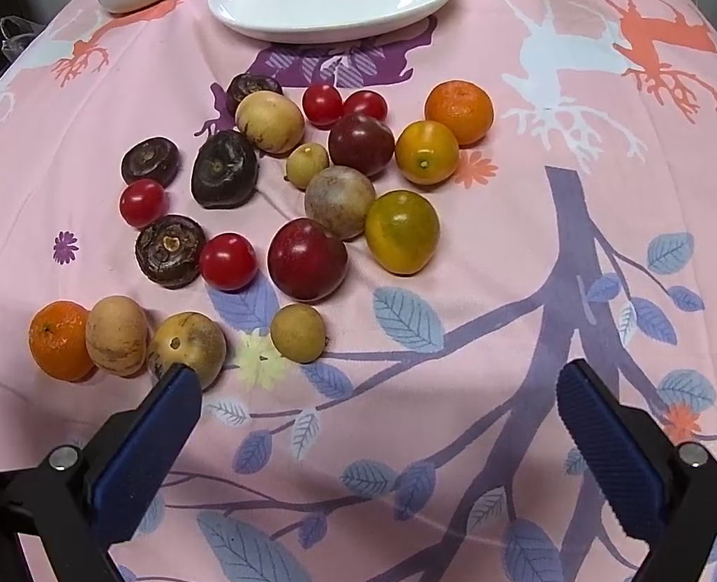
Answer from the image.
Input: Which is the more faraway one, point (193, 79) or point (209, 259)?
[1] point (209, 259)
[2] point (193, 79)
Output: 2
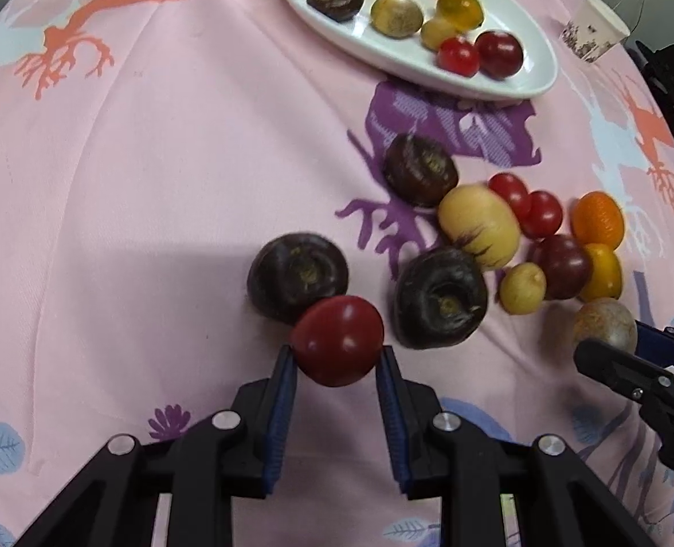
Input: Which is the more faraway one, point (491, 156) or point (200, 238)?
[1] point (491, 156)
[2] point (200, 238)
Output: 1
